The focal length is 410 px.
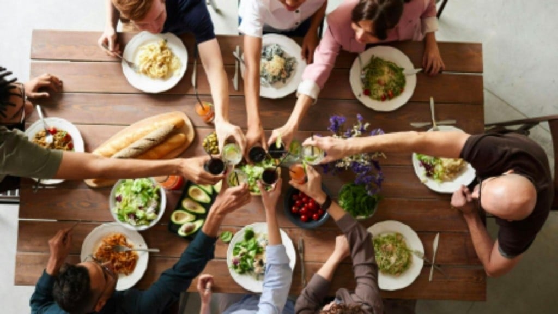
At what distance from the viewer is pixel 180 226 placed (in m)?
2.19

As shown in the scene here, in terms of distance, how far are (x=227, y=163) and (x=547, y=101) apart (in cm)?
286

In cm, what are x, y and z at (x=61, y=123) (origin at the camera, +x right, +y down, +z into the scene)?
(-120, -19, 227)

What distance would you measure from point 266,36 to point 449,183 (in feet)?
4.24

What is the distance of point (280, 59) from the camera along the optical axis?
2.29 meters

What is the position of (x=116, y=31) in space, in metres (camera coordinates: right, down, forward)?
(-0.92, -0.71, 2.33)

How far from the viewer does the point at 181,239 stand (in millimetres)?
2211

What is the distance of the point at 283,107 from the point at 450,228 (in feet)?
3.70

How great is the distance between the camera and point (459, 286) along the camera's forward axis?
7.18ft

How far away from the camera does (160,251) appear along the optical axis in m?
2.20

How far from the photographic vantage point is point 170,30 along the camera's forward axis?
231 cm

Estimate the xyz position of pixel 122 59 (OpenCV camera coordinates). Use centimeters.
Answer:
(-87, -55, 230)

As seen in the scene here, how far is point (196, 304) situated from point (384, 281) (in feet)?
5.32

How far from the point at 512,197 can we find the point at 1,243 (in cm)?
365

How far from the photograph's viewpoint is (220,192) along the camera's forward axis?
2.08m

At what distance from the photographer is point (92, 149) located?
7.50 feet

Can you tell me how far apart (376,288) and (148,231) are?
1.23 m

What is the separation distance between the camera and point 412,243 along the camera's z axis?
7.16 ft
